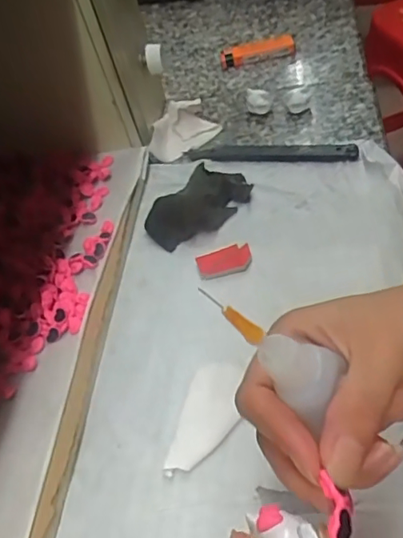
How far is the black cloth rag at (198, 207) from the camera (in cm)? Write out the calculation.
Opposite edges: (156, 243), (240, 173)
Real size ≈ 8.5 cm
Size in the image = √((240 - 156)² + (243 - 173)²) = 109 px
Focal length ≈ 540 px
Depth = focal length × real size / size in the image = 540 × 8.5 / 109 = 42.1 cm
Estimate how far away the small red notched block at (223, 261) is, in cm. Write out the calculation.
Opposite edges: (197, 269), (251, 253)
Real size ≈ 4.1 cm
Size in the image = √((251 - 197)² + (269 - 253)²) = 56 px
Depth = focal length × real size / size in the image = 540 × 4.1 / 56 = 39.5 cm
